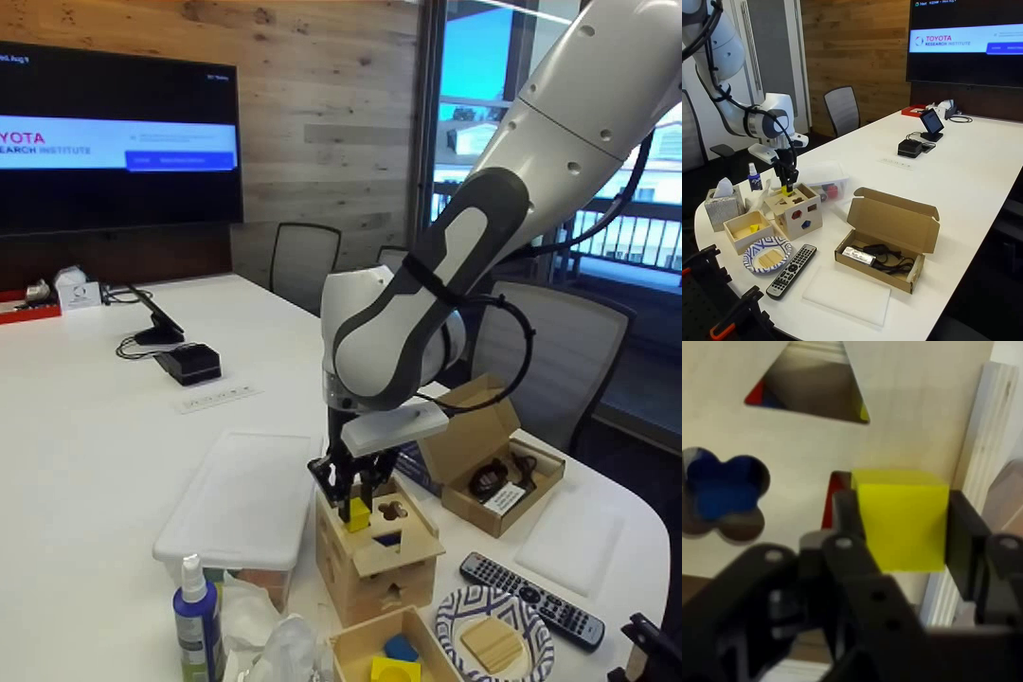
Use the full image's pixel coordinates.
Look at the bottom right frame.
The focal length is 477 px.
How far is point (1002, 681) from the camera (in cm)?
8.4
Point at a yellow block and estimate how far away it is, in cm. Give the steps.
Location: (903, 526)
Edge pixels: (862, 521), (946, 523)
Span in pixels = √((946 − 862)² + (523 − 521)²) = 84 px
Actual span ≈ 2.7 cm
Distance = focal length × actual span ÷ span in pixels = 477 × 2.7 ÷ 84 = 15.3 cm
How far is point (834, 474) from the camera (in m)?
0.187
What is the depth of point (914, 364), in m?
0.174
